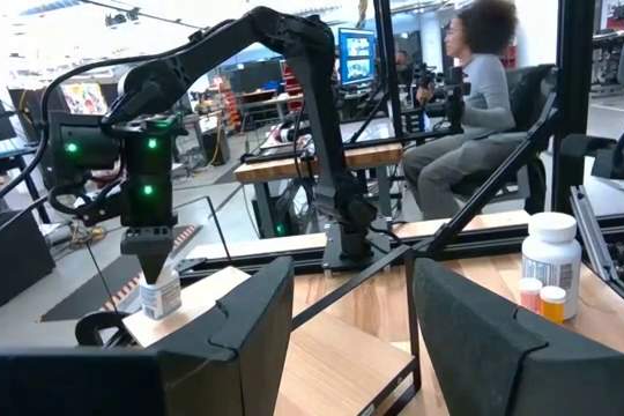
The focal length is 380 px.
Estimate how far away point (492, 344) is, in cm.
6.6
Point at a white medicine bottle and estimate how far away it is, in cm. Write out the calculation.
Location: (160, 296)
Endpoints: (139, 294), (180, 290)
Size in the image = √((180 − 139)² + (294 − 290)²) = 41 px
True size ≈ 5.7 cm
Distance = focal length × true size ÷ size in the image = 380 × 5.7 ÷ 41 = 52.8 cm
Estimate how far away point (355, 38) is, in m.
2.595
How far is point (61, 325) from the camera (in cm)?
228.8
